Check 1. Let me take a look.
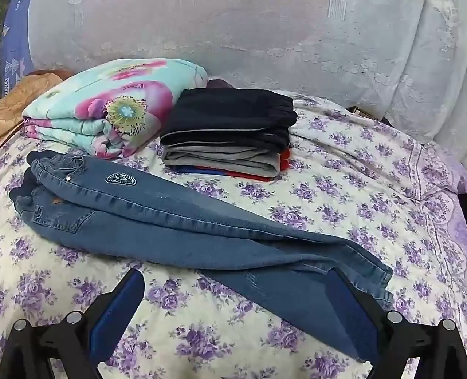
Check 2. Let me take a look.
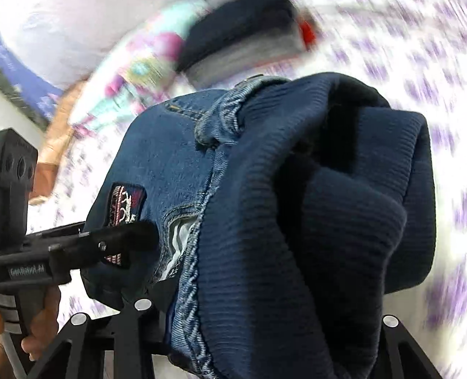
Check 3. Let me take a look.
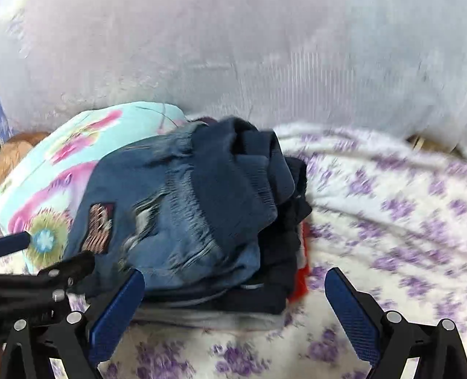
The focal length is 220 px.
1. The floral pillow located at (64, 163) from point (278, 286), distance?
about 0.386 m
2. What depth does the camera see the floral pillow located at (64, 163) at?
about 0.311 m
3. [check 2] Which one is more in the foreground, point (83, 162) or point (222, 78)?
point (222, 78)
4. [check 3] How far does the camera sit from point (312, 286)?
about 0.259 m
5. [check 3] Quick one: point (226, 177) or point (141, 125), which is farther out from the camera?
point (141, 125)
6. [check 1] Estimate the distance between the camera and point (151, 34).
about 0.580 m
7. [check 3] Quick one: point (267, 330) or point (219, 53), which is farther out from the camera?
point (219, 53)
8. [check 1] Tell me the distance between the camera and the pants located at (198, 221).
about 0.285 m
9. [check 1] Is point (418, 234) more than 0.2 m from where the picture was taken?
yes
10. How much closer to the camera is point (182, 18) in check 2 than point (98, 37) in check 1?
0.114 m
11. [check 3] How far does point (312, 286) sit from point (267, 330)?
about 0.082 m
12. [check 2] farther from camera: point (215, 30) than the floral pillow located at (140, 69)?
no
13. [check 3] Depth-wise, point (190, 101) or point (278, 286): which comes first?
point (278, 286)
